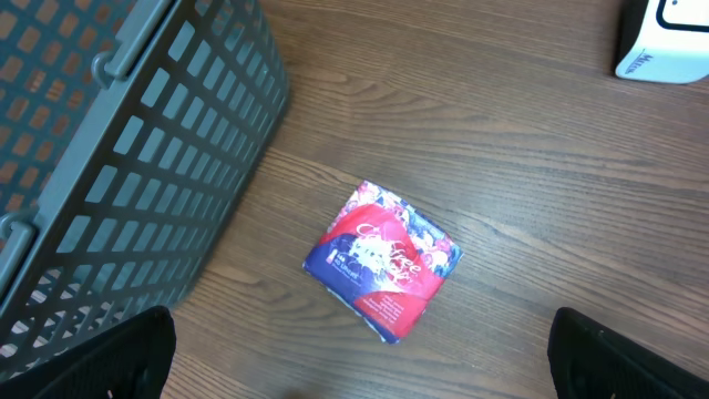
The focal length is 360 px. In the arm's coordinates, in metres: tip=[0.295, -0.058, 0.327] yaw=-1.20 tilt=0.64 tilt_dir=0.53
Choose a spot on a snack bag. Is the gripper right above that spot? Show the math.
Snack bag: pixel (382, 259)
Where the gripper would land: (385, 280)
Error right in the image ≈ -0.003 m
Error up in the image ≈ 0.020 m
Image right, in the arm's axes = (cos(yaw), sin(yaw)) = (cos(-1.20), sin(-1.20)) = (0.362, -0.932)
Image up, in the arm's axes = (-sin(yaw), cos(yaw)) = (0.932, 0.362)
Move = error right × image right + error up × image up = -0.003 × (0.362, -0.932) + 0.020 × (0.932, 0.362) = (0.018, 0.010) m
Goal = tip + move = (0.295, -0.058) + (0.018, 0.010) = (0.313, -0.048) m
Distance to move = √(0.018² + 0.010²) = 0.021 m
Lined up (within 0.02 m)? 0.021 ≥ 0.02, so no
